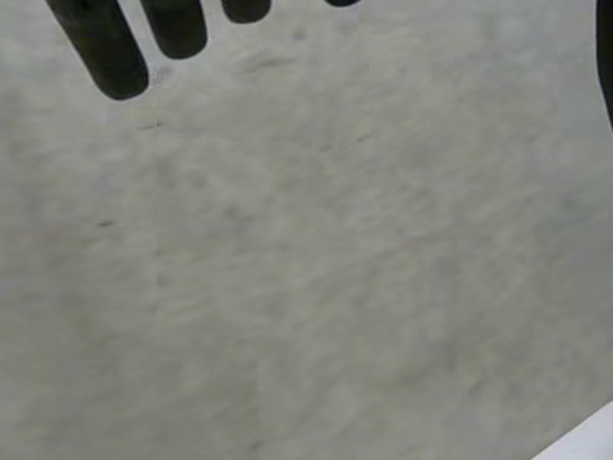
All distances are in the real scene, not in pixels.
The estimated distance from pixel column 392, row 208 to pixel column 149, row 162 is 29.3 cm.
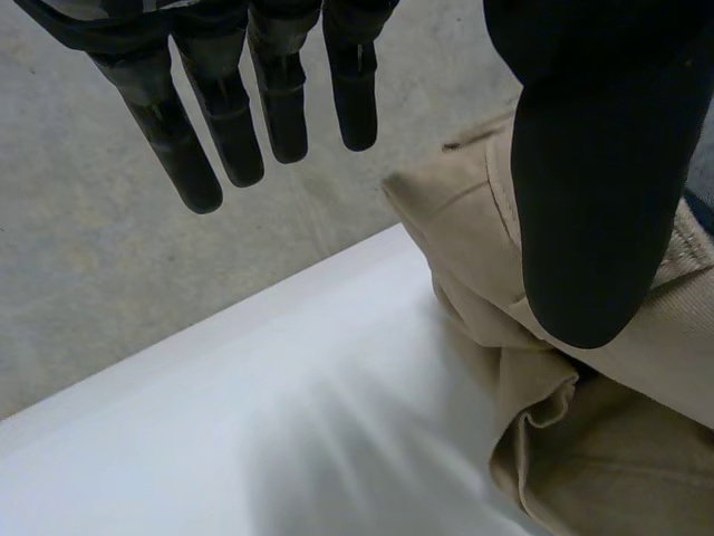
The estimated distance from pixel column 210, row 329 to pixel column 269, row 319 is 11.3 cm.
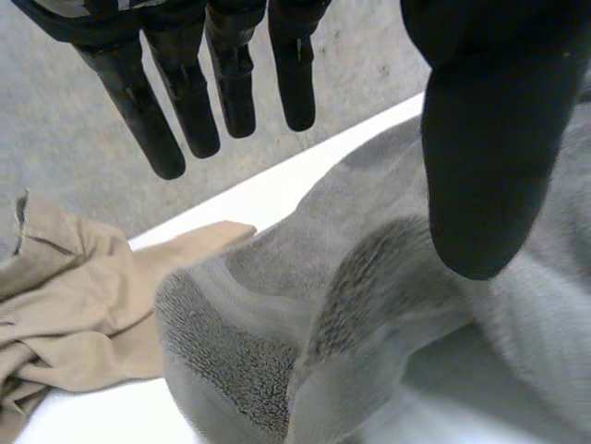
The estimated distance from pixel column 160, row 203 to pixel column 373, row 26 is 51.7 cm.
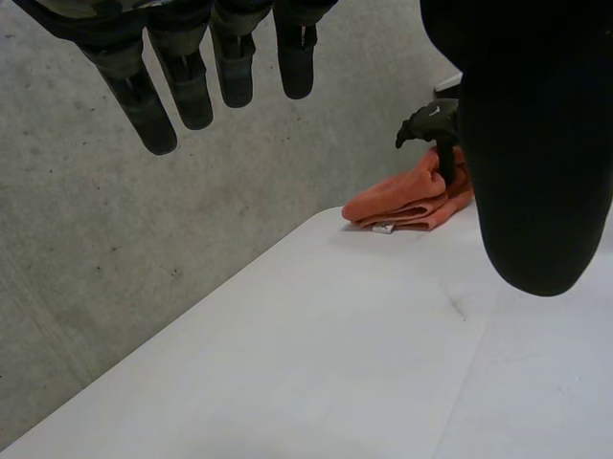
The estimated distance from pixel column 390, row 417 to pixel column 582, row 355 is 15.5 cm.
